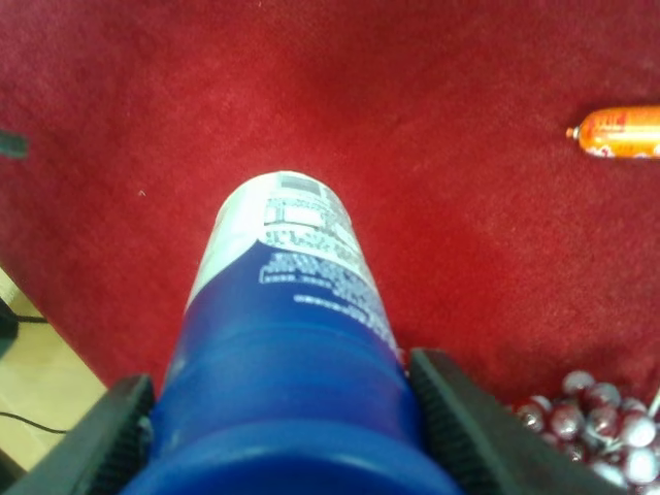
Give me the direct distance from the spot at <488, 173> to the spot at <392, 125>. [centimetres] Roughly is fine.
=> 7 cm.
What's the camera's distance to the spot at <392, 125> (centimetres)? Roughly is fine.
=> 44 cm.
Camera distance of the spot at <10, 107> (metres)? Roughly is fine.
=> 0.54 m.
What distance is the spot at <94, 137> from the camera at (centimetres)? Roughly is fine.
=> 51 cm.
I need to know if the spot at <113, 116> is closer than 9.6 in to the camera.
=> Nope.
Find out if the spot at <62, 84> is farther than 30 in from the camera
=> Nope.
